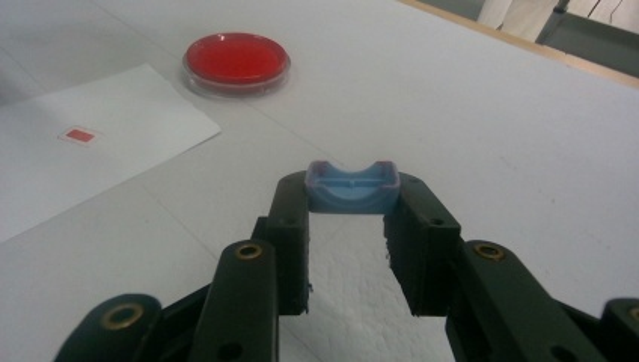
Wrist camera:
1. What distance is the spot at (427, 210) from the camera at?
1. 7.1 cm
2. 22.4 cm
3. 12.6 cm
1
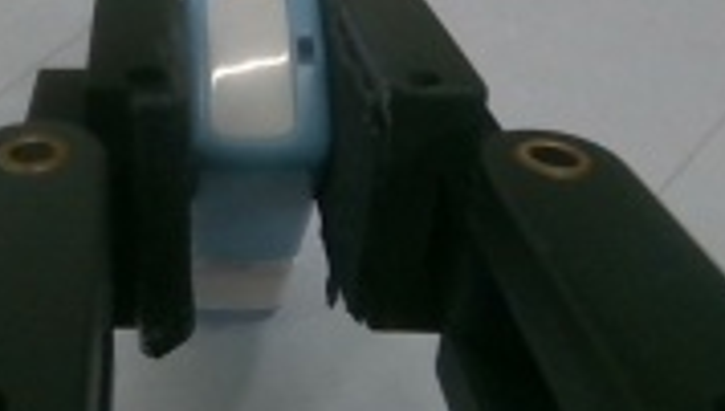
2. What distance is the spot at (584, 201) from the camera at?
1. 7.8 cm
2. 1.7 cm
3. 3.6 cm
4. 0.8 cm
1
